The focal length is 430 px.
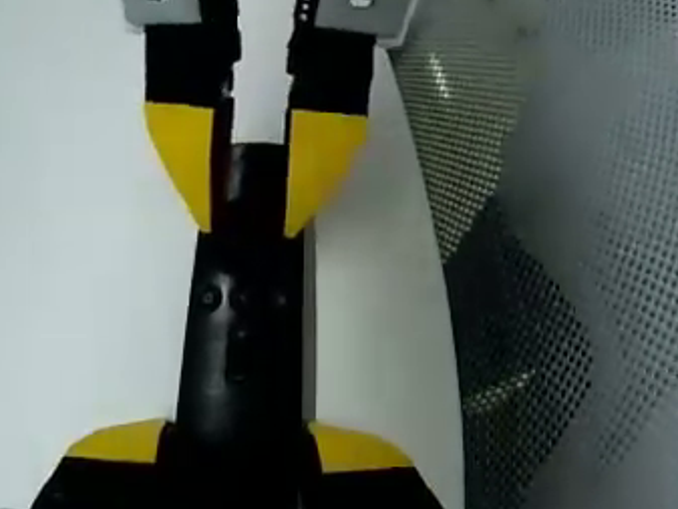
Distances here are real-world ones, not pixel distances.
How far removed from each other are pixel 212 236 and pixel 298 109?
60 millimetres

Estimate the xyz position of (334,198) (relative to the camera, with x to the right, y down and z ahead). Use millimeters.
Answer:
(-2, -25, 189)

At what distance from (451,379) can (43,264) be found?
17.5cm

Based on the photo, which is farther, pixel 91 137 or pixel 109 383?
pixel 91 137

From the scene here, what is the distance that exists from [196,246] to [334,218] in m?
0.060

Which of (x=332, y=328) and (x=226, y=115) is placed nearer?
(x=226, y=115)

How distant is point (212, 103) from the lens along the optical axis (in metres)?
0.117

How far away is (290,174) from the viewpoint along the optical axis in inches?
5.27

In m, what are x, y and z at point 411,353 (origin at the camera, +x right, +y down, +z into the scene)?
(0.029, 0.039, 0.164)

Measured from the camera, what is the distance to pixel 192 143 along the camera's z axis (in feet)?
0.409

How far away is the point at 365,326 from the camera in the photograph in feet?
0.540

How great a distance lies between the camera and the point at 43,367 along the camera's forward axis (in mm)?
129

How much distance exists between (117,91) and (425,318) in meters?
0.193

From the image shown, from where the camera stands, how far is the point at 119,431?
0.091 metres

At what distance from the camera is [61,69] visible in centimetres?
19.6

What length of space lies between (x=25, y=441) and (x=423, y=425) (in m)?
0.150

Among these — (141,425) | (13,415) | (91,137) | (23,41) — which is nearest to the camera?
(141,425)

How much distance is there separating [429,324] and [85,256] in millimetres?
144

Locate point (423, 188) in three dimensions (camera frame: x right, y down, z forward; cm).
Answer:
(4.1, -3.1, 20.1)

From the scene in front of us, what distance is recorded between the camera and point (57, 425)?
12.2 cm

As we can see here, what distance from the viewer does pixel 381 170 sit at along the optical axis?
20.1 centimetres

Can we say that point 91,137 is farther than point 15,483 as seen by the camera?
Yes

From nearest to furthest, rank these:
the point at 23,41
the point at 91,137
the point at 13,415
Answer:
the point at 13,415 < the point at 91,137 < the point at 23,41
